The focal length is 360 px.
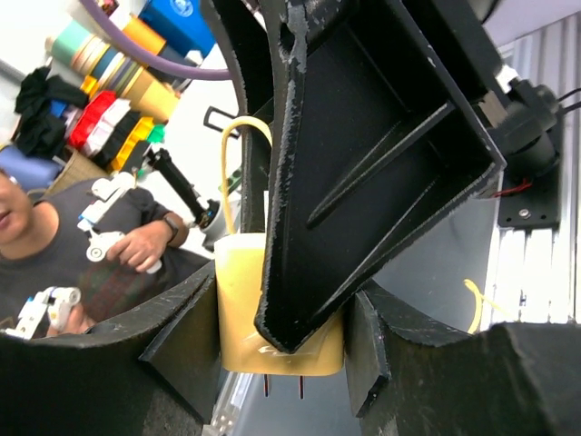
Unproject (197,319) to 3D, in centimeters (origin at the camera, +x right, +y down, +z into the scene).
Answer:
(-2.7, 2.8, 9.7)

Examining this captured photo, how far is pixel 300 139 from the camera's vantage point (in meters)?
0.099

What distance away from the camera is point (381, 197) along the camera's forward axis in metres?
0.108

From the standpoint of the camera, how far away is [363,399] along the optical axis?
85 millimetres

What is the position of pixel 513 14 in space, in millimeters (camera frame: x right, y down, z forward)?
(374, -350, 611)

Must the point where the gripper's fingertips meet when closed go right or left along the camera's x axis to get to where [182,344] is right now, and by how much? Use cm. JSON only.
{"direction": "left", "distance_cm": 2.2}

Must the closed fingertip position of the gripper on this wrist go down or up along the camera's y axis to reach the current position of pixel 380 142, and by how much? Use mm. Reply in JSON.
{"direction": "up", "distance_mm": 41}

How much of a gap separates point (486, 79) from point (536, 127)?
14.98 inches

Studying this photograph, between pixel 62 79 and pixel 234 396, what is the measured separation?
1.817 metres

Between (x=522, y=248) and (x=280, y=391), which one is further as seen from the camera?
(x=280, y=391)

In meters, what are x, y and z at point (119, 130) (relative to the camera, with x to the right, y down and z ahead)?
(-0.962, -0.464, 1.914)

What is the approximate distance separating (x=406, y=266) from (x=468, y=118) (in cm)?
49.9

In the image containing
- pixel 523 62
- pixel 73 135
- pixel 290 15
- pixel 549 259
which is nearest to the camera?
pixel 290 15

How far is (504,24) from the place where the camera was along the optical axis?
630mm

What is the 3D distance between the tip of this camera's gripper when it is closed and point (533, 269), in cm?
41.1

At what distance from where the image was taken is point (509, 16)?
0.617 metres

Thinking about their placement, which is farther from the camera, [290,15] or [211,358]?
[211,358]

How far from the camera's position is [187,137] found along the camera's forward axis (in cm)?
212.0

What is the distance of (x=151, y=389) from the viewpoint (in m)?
0.069

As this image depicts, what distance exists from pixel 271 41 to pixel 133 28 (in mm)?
2545

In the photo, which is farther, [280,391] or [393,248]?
[280,391]

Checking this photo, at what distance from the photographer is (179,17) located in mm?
2331

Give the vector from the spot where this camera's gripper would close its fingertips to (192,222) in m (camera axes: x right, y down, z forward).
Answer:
(-0.287, 0.000, 0.839)

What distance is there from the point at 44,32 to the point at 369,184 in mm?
2479

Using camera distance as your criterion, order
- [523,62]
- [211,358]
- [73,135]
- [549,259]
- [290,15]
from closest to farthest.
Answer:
1. [290,15]
2. [211,358]
3. [549,259]
4. [523,62]
5. [73,135]

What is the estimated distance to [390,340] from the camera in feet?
0.203

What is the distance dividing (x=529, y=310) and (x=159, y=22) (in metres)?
2.599
